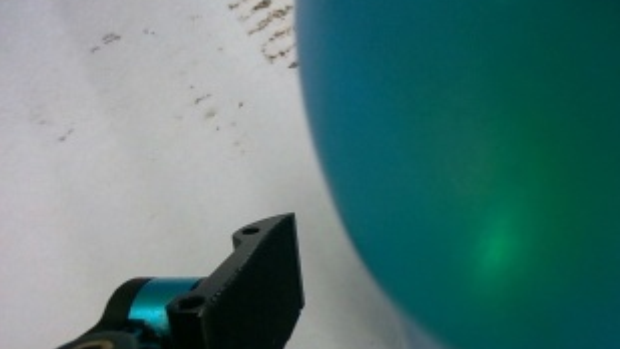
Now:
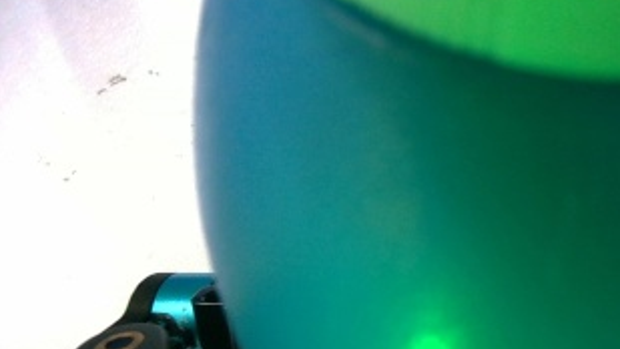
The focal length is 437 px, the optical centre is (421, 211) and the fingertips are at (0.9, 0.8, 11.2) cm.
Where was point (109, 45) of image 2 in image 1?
[100, 1]
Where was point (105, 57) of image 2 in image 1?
[97, 13]
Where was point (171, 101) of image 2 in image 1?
[168, 62]
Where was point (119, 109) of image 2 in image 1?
[113, 68]
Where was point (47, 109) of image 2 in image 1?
[38, 66]
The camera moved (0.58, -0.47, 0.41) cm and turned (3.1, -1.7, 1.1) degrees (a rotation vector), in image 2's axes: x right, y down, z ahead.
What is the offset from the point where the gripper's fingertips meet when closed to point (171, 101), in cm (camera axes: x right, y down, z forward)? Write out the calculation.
Same point in image 1: (168, 62)
Lens distortion: small
Corrected for the turn = (168, 62) rotated by (-3.1, 1.7, -1.1) degrees = (186, 95)
Shift in x = 186 - 171 = 15 px
Pixels from centre = 186 - 421 = -235 px
Depth = (focal length * move right - pixels from centre * move ahead) / shift = (437 * 0.58 - (-235) * 0.41) / 15 = (253.46 - (-96.35)) / 15 = 349.81 / 15 = 23.3 cm
Right of the camera: about -13.5 cm
Down from the camera: about -6.0 cm
Offset = (right, down, depth) - fingertips = (-13.5, -6.0, 23.3) - (0.9, 0.8, 11.2) = (-14.4, -6.8, 12.1) cm
Between the fingers? no
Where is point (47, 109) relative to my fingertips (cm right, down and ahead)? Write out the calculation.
Same point in image 1: (38, 66)
Lens distortion: small
Corrected for the turn = (38, 66) rotated by (-3.1, 1.7, -1.1) degrees = (64, 102)
Shift in x = 64 - 47 = 17 px
Pixels from centre = 64 - 421 = -357 px
Depth = (focal length * move right - pixels from centre * move ahead) / shift = (437 * 0.58 - (-357) * 0.41) / 17 = (253.46 - (-146.37)) / 17 = 399.83 / 17 = 23.5 cm
Right of the camera: about -20.4 cm
Down from the camera: about -5.6 cm
Offset = (right, down, depth) - fingertips = (-20.4, -5.6, 23.5) - (0.9, 0.8, 11.2) = (-21.3, -6.4, 12.3) cm
Between the fingers? no
